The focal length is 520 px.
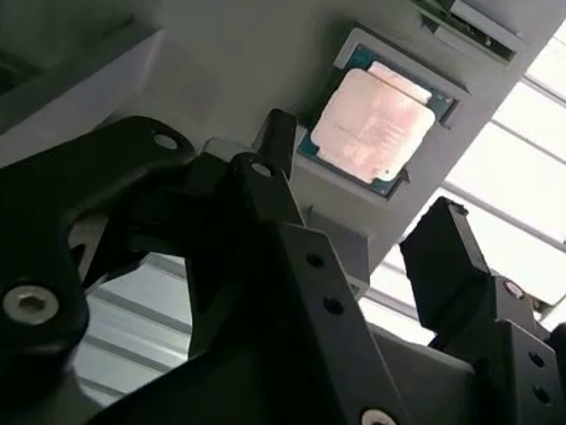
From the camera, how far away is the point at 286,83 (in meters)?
0.225

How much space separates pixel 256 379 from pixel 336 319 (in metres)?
0.014

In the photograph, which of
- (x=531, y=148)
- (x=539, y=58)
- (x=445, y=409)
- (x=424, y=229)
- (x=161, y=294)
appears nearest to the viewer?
(x=445, y=409)

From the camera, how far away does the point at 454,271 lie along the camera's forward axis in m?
0.127

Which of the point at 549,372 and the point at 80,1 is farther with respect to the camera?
the point at 80,1

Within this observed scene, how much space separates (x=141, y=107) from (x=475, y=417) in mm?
202

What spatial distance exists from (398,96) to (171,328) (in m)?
0.197

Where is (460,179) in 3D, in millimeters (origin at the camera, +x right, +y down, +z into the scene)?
(87, -16, 246)

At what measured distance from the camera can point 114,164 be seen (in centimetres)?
9.4

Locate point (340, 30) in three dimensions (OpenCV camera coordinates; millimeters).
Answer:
(24, -75, 211)

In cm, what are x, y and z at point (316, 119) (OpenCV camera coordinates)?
(1.5, -4.0, 22.2)

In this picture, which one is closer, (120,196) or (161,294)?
(120,196)

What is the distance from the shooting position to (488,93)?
0.217 meters

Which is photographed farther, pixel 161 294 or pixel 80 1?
pixel 161 294

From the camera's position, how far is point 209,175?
114 millimetres

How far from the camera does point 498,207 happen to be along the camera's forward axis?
0.252 m

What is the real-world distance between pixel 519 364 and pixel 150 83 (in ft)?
0.643

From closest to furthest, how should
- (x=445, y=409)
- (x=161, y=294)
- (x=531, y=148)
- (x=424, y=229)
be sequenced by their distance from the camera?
1. (x=445, y=409)
2. (x=424, y=229)
3. (x=531, y=148)
4. (x=161, y=294)

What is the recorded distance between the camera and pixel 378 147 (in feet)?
0.723

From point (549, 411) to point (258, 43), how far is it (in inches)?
7.15

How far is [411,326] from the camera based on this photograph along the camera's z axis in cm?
29.9

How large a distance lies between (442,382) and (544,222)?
20.4 centimetres

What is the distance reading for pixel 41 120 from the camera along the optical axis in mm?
142
